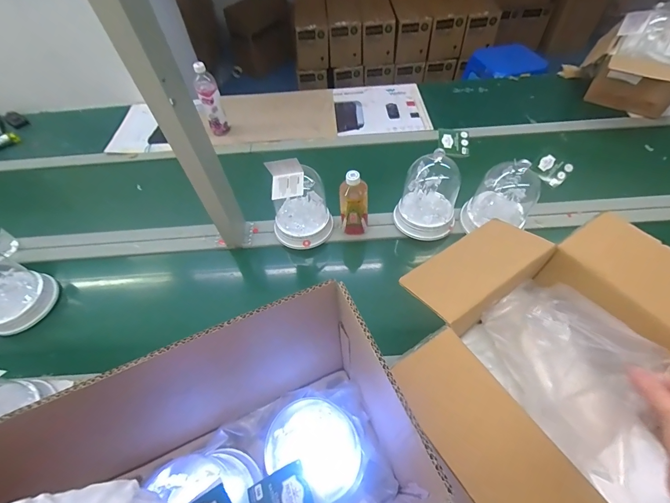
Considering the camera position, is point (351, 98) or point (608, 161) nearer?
point (608, 161)

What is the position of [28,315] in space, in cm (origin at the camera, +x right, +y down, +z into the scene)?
(-69.9, 14.5, 75.0)

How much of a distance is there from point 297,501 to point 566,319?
438mm

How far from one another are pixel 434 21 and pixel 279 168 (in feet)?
6.94

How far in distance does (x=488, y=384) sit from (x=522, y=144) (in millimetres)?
886

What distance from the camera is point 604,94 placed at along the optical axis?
1.10 meters

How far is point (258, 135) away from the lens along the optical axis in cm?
127.9

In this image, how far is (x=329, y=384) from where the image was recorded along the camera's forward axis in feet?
1.93

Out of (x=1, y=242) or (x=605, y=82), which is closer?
(x=1, y=242)

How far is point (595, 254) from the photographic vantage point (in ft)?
1.82

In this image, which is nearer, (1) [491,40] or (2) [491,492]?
(2) [491,492]

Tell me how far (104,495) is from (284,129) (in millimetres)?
1309

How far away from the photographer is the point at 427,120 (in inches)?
45.14

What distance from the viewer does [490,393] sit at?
1.400ft

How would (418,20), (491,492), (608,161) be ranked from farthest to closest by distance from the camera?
(418,20)
(608,161)
(491,492)

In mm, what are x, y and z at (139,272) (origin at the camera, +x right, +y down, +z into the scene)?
(-547, 58, 923)

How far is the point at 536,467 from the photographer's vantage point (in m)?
0.37

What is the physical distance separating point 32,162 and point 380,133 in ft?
3.78

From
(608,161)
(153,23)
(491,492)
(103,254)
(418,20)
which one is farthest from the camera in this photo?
(418,20)

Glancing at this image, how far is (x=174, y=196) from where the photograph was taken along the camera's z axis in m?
1.33

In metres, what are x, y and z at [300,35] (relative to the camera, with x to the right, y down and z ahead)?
(-0.227, -1.427, 2.176)

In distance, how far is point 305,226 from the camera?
2.745 ft

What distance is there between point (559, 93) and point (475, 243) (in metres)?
0.96
